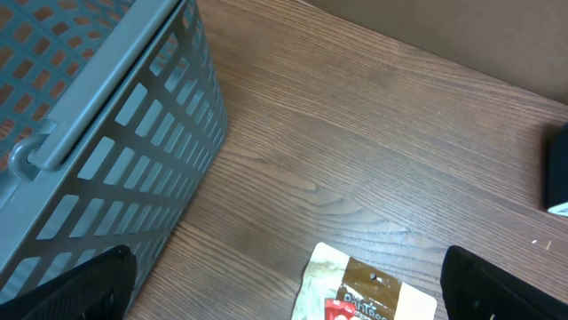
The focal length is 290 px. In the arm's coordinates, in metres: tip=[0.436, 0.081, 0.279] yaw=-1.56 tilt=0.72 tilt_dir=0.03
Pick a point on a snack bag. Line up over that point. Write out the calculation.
Snack bag: pixel (342, 280)
Going straight down, the gripper lands at: (289, 246)
Offset right in the image ≈ 0.065 m
Offset up in the image ≈ -0.040 m
Image right, in the arm's axes = (cos(yaw), sin(yaw)) = (cos(-1.56), sin(-1.56)) = (0.011, -1.000)
Image up, in the arm's axes = (-sin(yaw), cos(yaw)) = (1.000, 0.011)
Move = offset right × image right + offset up × image up = 0.065 × (0.011, -1.000) + (-0.040) × (1.000, 0.011) = (-0.039, -0.065) m
Target = tip + move = (0.436, 0.081) + (-0.039, -0.065) = (0.397, 0.016) m
Length of the move = √((-0.039)² + (-0.065)²) = 0.076 m
Lined up to begin with (within 0.02 m)? 0.076 ≥ 0.02, so no
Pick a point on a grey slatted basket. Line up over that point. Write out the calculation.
Grey slatted basket: pixel (107, 160)
Going straight down, the gripper lands at: (289, 246)
Offset right in the image ≈ -0.107 m
Offset up in the image ≈ 0.052 m
Image right, in the arm's axes = (cos(yaw), sin(yaw)) = (cos(-1.56), sin(-1.56)) = (0.011, -1.000)
Image up, in the arm's axes = (-sin(yaw), cos(yaw)) = (1.000, 0.011)
Move = offset right × image right + offset up × image up = -0.107 × (0.011, -1.000) + 0.052 × (1.000, 0.011) = (0.051, 0.108) m
Target = tip + move = (0.436, 0.081) + (0.051, 0.108) = (0.487, 0.189) m
Length of the move = √(0.051² + 0.108²) = 0.119 m
Lined up to begin with (within 0.02 m)? 0.119 ≥ 0.02, so no
